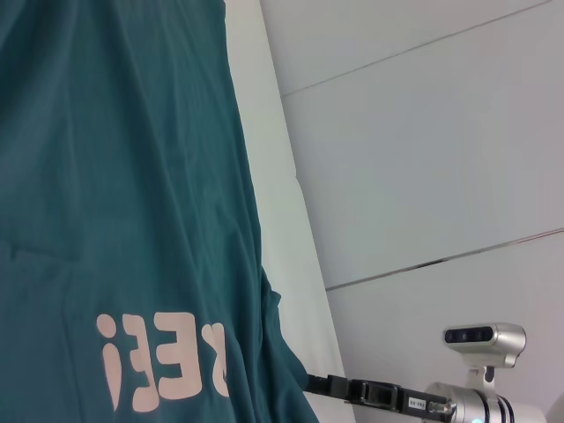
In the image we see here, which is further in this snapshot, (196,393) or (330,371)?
(330,371)

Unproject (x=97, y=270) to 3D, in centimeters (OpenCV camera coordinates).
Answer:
(-9.7, 3.0, 29.3)

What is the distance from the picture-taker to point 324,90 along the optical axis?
3.312 feet

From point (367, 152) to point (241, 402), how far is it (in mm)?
642

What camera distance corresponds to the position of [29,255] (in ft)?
0.781

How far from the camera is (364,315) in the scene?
909 millimetres

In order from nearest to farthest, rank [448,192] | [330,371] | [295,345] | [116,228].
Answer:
[116,228], [295,345], [330,371], [448,192]

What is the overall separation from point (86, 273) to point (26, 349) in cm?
6.3

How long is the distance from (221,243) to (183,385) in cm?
16.6

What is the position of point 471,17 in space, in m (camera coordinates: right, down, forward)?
(0.341, -0.347, 0.948)

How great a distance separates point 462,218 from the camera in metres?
0.890

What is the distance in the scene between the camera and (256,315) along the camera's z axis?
1.572ft

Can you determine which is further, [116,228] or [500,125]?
[500,125]

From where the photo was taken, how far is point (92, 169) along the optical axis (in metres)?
0.320

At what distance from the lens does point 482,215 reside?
88.0 cm

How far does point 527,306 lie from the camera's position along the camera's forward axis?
0.837m

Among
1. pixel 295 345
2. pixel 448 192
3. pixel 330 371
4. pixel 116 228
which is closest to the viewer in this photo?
pixel 116 228

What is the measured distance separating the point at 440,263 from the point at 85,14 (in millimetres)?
691

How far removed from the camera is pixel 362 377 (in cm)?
89.2

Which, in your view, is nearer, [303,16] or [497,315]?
[497,315]

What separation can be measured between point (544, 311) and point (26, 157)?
79.5 cm

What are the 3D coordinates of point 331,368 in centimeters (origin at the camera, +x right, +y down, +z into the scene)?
(8.0, 22.4, 78.3)

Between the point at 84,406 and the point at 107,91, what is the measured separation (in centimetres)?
20.8
